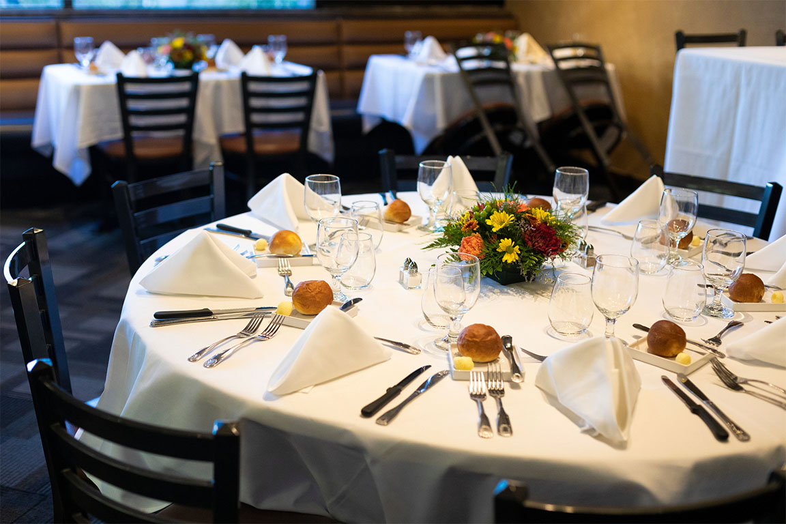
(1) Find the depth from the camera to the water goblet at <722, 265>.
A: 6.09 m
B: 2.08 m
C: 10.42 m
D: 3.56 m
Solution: B: 2.08 m
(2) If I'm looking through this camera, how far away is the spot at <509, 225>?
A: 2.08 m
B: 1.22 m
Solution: A: 2.08 m
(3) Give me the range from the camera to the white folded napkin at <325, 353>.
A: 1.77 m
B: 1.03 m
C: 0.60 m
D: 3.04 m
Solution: A: 1.77 m
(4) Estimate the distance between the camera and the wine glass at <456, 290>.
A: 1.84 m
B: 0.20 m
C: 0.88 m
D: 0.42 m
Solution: A: 1.84 m
